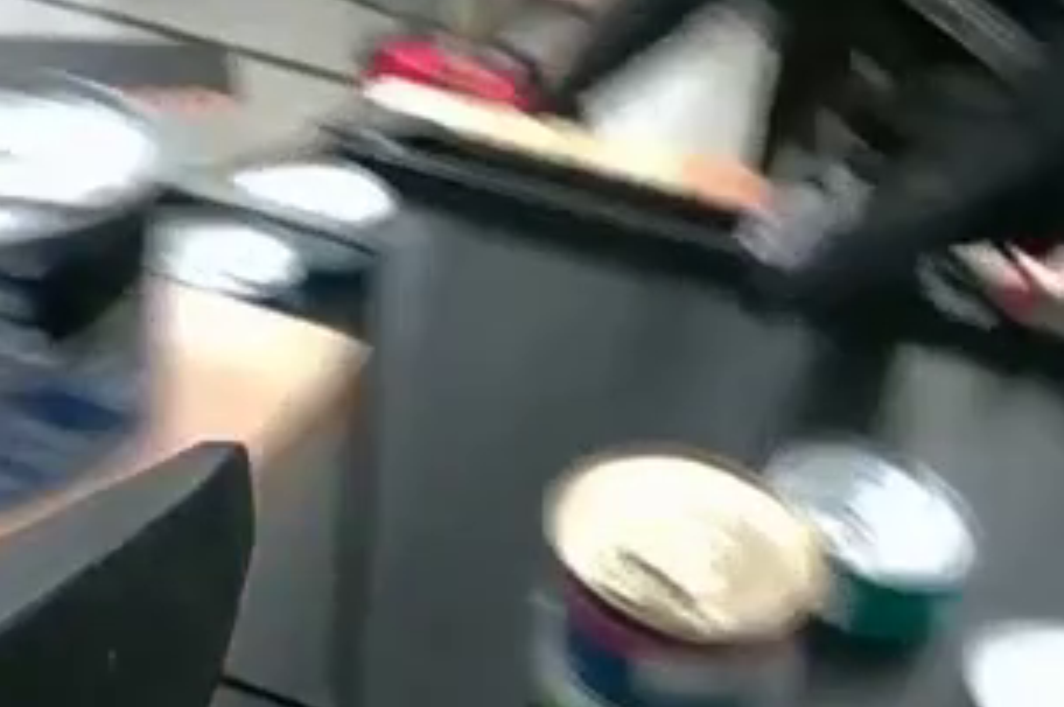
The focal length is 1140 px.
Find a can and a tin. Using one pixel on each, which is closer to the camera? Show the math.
Can: at (677, 600), depth ~ 34.4 cm
Tin: at (894, 519), depth ~ 45.8 cm
Compare the depths: 34.4 < 45.8
Closer to the camera: can
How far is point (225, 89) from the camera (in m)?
3.033
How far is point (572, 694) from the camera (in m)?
0.366
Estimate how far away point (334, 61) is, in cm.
332.7
